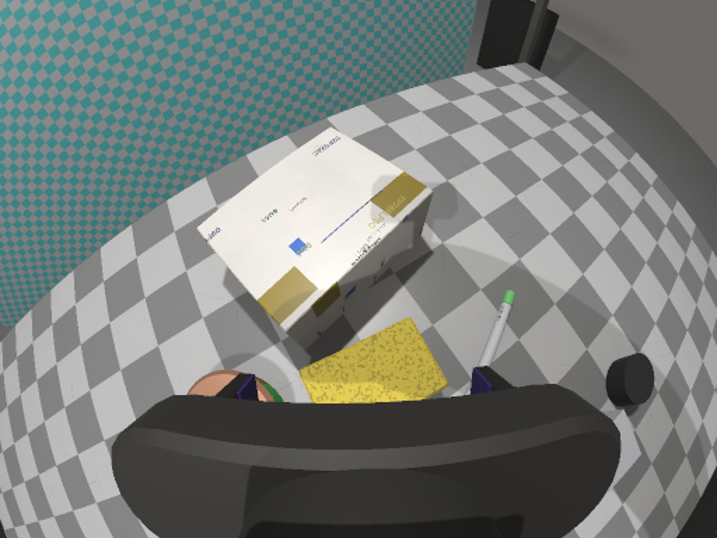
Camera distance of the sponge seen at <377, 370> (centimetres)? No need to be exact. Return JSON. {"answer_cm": 21}
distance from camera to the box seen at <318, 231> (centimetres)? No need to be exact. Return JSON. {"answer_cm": 22}
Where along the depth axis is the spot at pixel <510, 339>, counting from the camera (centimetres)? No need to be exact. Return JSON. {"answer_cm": 24}
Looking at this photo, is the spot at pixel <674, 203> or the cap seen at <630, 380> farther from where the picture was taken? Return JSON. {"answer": "spot at pixel <674, 203>"}
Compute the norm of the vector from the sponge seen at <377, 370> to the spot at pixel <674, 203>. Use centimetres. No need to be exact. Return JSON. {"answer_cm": 57}
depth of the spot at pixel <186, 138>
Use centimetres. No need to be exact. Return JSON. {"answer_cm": 43}
